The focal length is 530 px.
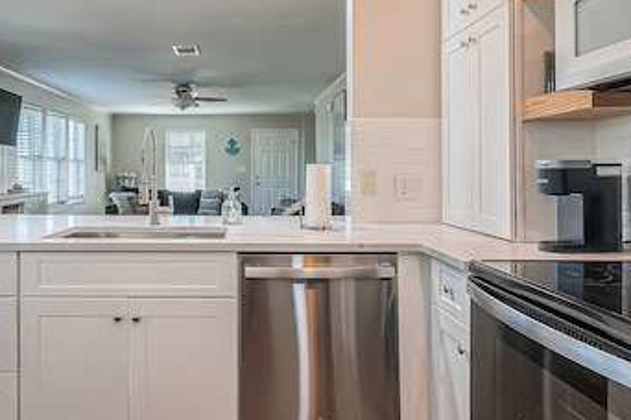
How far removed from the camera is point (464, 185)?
240cm

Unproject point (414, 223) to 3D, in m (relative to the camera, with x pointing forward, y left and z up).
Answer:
(2.65, -0.45, -0.06)

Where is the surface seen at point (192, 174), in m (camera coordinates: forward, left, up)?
(10.60, 2.58, 0.75)

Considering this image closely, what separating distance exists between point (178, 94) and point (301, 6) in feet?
10.4

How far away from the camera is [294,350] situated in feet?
6.50

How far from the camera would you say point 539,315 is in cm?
124

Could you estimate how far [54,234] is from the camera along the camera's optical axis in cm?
207

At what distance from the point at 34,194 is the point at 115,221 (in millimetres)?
4081

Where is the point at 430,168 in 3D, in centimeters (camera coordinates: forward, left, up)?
(266, -53, 21)

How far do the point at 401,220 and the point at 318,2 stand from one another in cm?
192

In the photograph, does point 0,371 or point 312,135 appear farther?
point 312,135

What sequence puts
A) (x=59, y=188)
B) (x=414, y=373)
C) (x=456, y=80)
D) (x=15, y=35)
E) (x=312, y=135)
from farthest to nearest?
(x=312, y=135) → (x=59, y=188) → (x=15, y=35) → (x=456, y=80) → (x=414, y=373)

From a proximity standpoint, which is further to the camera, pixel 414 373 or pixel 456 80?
pixel 456 80

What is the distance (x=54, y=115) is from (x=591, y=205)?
7.30 meters

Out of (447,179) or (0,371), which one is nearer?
(0,371)

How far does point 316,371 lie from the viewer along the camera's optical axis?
1998mm

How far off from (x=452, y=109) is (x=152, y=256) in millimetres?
1492

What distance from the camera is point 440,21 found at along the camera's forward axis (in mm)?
2613

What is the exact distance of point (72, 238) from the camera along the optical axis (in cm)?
205

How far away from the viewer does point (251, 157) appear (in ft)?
35.2

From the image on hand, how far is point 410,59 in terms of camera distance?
2.62 meters

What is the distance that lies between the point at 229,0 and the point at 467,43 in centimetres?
196

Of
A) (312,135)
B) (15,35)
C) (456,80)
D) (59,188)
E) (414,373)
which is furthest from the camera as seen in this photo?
(312,135)
